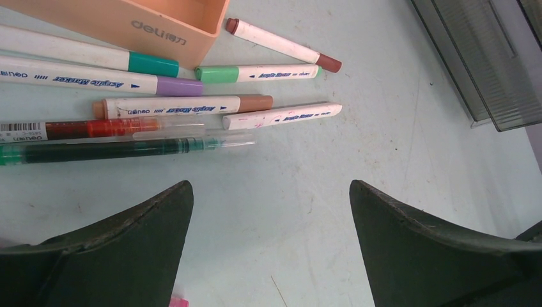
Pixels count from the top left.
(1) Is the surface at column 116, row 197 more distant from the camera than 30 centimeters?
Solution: nope
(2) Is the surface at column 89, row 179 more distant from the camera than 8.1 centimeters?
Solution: yep
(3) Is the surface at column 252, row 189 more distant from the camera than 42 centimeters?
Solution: nope
